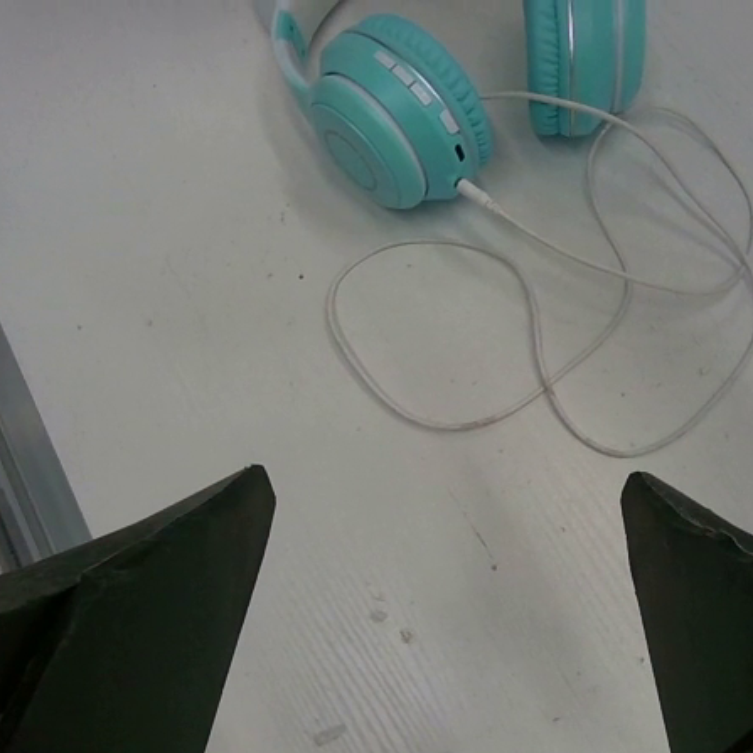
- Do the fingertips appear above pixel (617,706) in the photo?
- Yes.
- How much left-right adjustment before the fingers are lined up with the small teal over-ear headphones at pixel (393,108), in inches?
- Roughly 1.2 in to the left for the small teal over-ear headphones at pixel (393,108).
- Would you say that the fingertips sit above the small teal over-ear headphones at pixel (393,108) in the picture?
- No.
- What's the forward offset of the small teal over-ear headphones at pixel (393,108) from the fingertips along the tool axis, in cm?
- 19.6 cm or so.
